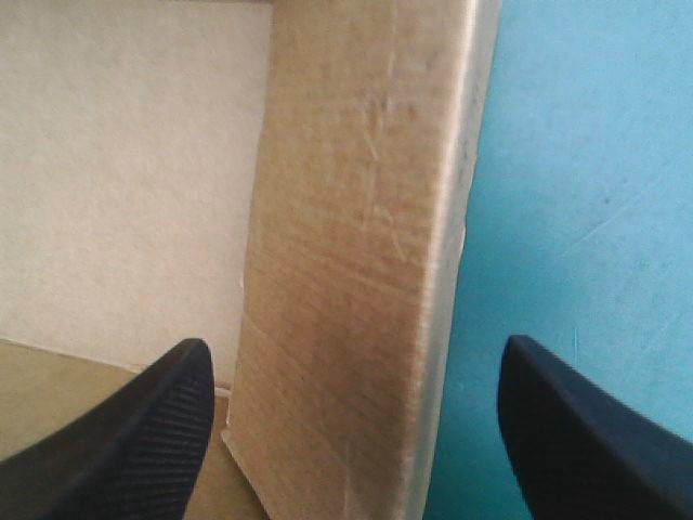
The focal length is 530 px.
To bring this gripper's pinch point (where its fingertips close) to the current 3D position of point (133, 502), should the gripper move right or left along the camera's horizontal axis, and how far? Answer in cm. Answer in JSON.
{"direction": "left", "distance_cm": 3.4}

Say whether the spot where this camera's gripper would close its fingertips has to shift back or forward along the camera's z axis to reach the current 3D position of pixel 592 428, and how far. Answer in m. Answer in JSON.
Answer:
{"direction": "back", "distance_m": 0.041}

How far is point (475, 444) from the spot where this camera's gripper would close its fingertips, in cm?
12.4

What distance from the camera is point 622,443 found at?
0.253 feet

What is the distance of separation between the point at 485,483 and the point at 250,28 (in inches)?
8.33

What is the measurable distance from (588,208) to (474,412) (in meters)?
0.093

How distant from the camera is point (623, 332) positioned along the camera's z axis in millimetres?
207

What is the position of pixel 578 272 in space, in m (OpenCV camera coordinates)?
(0.091, 0.015, 0.209)

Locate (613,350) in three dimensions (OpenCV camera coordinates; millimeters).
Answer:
(103, 44, 208)

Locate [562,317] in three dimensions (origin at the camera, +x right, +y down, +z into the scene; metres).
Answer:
(0.085, 0.033, 0.211)

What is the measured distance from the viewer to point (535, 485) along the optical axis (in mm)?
102

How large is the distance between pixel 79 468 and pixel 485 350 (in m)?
0.175

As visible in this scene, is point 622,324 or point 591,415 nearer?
point 591,415

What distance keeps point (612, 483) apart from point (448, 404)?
154 mm

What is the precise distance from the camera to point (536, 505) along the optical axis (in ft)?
0.334

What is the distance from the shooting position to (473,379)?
0.722 ft

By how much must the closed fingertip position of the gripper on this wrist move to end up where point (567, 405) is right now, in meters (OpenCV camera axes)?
(0.035, -0.004, -0.034)

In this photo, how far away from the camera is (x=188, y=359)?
0.106 meters

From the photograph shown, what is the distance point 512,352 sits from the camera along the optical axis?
111 mm

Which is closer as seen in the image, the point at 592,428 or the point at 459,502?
the point at 592,428

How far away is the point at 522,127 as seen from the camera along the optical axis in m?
0.212

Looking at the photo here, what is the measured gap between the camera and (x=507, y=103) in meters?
0.213

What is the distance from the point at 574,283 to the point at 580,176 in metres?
0.042

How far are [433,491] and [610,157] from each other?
0.500ft
